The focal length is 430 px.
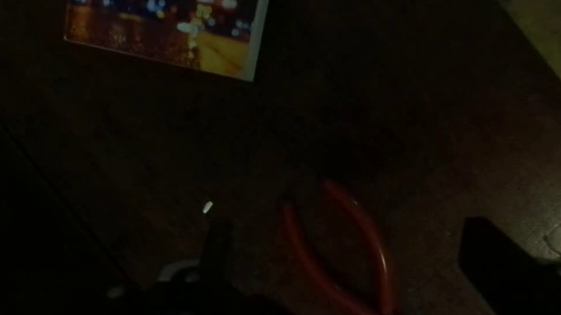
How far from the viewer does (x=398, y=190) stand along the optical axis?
0.752 feet

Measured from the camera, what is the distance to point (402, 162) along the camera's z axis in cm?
22.7

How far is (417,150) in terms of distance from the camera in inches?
8.86

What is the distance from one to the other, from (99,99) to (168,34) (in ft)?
0.25

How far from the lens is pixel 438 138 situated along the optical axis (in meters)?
0.22

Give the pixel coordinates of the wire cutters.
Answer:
(383,268)

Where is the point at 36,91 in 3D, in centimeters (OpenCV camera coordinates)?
(-15.5, -4.2, 27.1)

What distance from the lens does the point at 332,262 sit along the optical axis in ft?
0.80

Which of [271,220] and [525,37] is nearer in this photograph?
[525,37]

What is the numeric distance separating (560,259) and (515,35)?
115 millimetres

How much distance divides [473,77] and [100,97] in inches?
8.33

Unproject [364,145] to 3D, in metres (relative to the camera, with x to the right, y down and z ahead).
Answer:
(0.045, -0.006, 0.230)

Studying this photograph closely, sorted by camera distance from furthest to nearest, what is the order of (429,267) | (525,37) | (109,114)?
(109,114) > (429,267) > (525,37)

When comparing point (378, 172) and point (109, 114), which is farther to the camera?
point (109, 114)

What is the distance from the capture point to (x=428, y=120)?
22.2 cm

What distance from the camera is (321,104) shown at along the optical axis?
232mm

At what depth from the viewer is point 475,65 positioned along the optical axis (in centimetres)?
21.6

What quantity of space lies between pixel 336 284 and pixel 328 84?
11.3 centimetres
